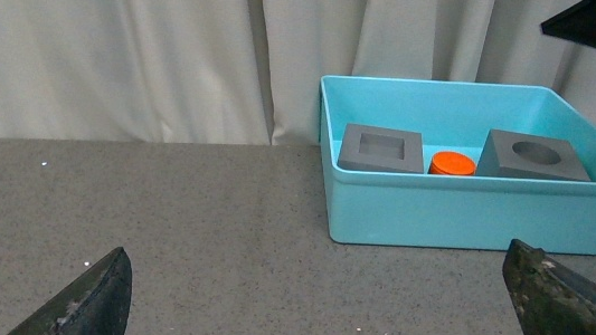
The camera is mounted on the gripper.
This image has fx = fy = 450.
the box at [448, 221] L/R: Right
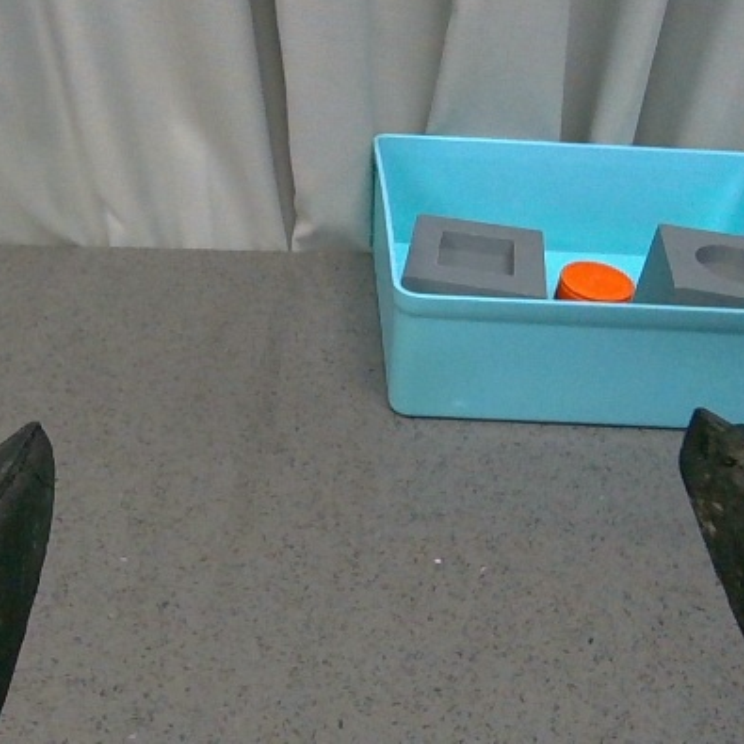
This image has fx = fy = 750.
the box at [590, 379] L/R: Right
